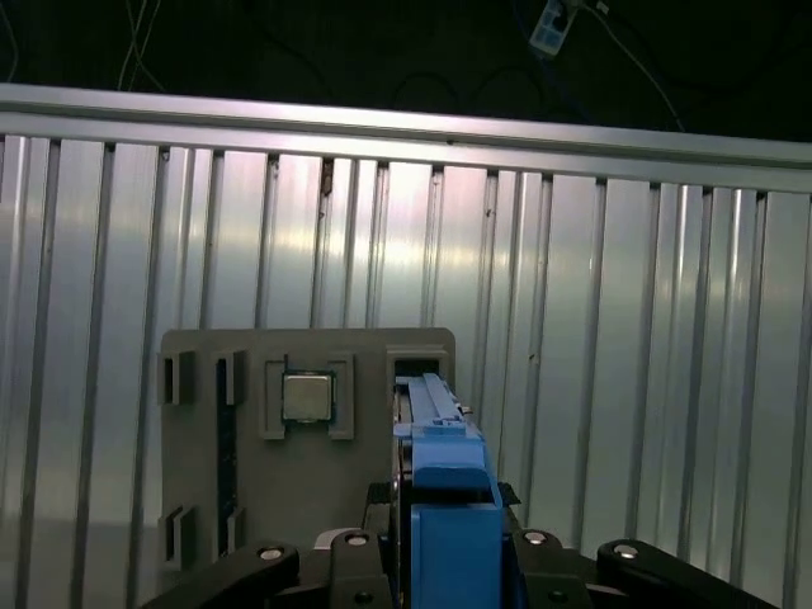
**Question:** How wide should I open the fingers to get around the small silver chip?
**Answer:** 3.3cm

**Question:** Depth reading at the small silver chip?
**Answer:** 34.1cm

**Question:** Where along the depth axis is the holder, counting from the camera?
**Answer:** 34.6cm

